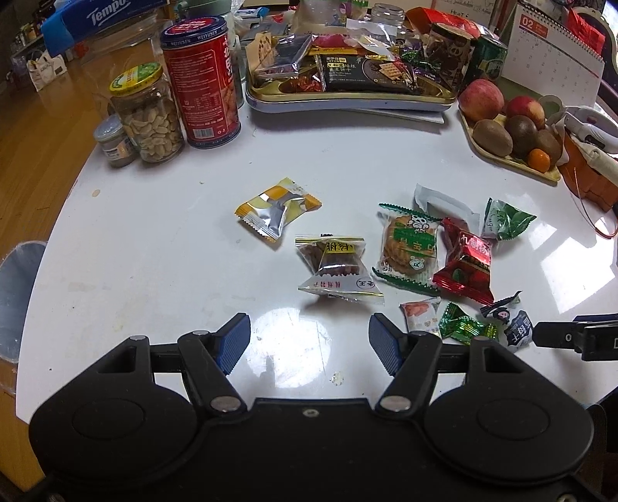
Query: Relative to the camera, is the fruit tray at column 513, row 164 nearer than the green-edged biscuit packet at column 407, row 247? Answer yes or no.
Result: No
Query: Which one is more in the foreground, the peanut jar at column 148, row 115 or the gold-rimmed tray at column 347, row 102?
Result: The peanut jar, by the look of it.
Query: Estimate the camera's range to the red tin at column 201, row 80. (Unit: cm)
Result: Somewhere near 25.0 cm.
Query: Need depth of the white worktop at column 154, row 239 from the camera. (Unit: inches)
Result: About 10.4 in from the camera.
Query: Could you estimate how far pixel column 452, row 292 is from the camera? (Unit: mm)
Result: 246 mm or so.
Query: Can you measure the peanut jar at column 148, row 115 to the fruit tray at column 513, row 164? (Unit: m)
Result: ~0.486 m
